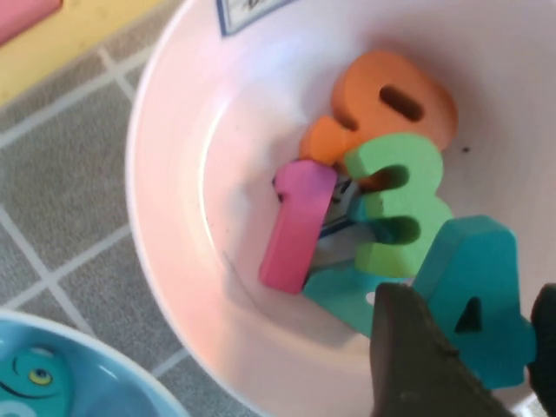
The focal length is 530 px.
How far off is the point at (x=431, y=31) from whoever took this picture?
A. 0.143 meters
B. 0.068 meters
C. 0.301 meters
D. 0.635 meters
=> A. 0.143 meters
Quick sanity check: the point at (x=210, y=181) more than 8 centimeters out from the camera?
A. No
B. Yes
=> B. Yes
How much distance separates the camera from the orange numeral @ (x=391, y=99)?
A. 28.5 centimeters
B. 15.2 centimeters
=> B. 15.2 centimeters
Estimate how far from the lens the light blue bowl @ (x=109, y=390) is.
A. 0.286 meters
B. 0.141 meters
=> B. 0.141 meters
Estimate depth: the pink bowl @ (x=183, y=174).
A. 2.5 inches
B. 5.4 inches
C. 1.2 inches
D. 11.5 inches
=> B. 5.4 inches
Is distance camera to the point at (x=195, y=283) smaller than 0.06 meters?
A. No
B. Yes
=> A. No
